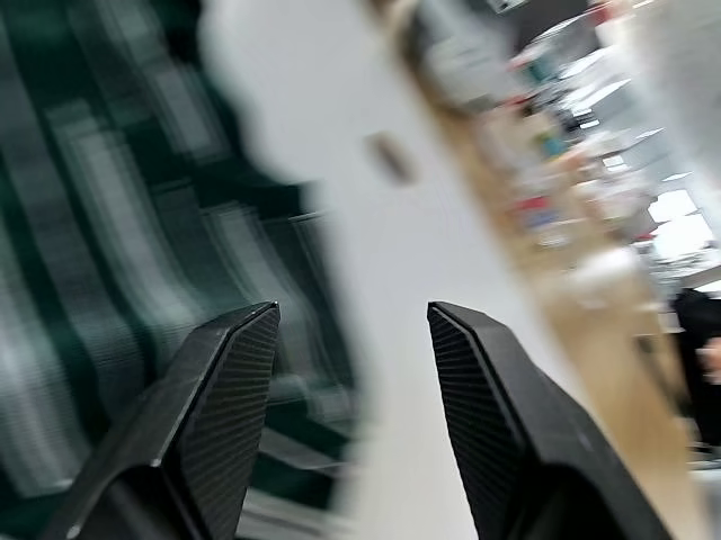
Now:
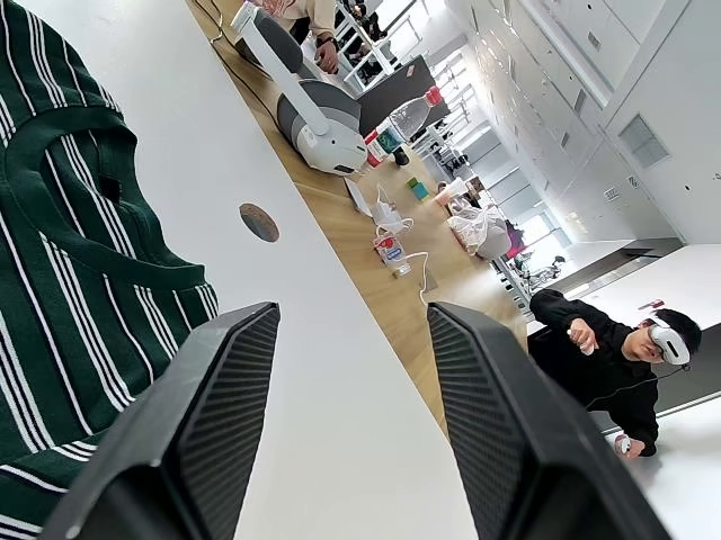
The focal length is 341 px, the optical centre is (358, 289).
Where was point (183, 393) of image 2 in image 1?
on the gripper
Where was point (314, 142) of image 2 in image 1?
[452, 64]
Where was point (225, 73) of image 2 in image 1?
out of view
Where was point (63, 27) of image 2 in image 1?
out of view
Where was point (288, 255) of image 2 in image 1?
[423, 208]
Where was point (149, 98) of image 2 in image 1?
out of view
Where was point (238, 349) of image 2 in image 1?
on the gripper
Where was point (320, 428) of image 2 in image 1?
hidden
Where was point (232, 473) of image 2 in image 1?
on the gripper
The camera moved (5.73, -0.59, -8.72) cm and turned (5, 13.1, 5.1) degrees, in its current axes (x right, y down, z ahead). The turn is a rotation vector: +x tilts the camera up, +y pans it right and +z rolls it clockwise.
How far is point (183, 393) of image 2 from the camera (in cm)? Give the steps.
Same point in image 1: it moves with the camera, so can't triangulate
Depth ~ 6.0 cm
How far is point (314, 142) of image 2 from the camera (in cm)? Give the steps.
Same point in image 1: (452, 64)
Lens distortion: small
Corrected for the turn = (452, 64) rotated by (-5, -13.1, -5.1) degrees = (352, 107)
Parallax in x = 352 - 314 = 38 px
Pixels from centre = 352 - 358 = -6 px
Depth = (focal length * move right - pixels from centre * move ahead) / parallax = (341 * 5.73 - (-6) * (-8.72)) / 38 = (1953.93 - 52.32) / 38 = 1901.61 / 38 = 50.0 cm
